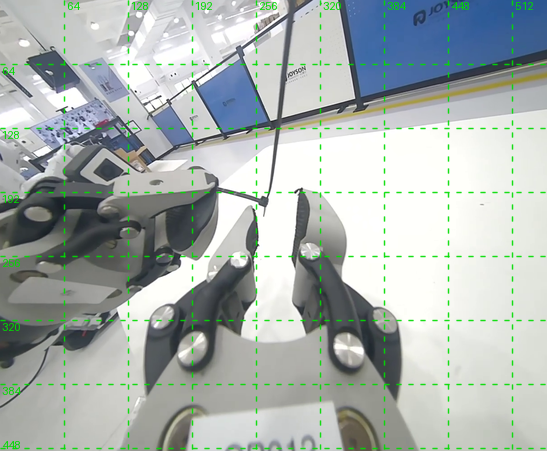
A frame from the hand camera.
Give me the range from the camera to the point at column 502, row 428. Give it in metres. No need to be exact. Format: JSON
{"result_m": 0.12}
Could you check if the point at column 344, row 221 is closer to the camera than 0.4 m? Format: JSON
{"result": true}
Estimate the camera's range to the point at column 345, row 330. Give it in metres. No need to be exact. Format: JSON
{"result_m": 0.06}
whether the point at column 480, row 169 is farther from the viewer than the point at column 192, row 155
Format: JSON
{"result": false}
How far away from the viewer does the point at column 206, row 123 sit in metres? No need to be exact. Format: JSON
{"result_m": 3.83}
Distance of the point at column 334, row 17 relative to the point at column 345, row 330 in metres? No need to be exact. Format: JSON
{"result_m": 2.61}
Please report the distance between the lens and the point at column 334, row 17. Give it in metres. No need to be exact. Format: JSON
{"result_m": 1.70}
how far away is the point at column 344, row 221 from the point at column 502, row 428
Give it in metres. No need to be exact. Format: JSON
{"result_m": 0.21}
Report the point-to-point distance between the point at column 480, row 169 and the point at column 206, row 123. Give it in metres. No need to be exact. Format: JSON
{"result_m": 4.36}
